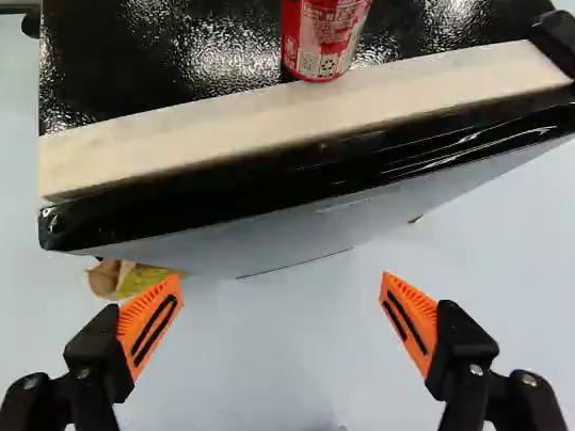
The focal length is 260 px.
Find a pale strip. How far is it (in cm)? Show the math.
Pixel: (225, 128)
Edges: (39, 169), (545, 56)
Apparent size = √((545 − 39)² + (169 − 56)²) = 518 px
Real size ≈ 41.9 cm
Distance = focal length × real size ÷ apparent size = 260 × 41.9 ÷ 518 = 21.0 cm
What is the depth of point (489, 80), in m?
0.205
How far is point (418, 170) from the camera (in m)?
0.205
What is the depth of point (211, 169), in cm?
19.0
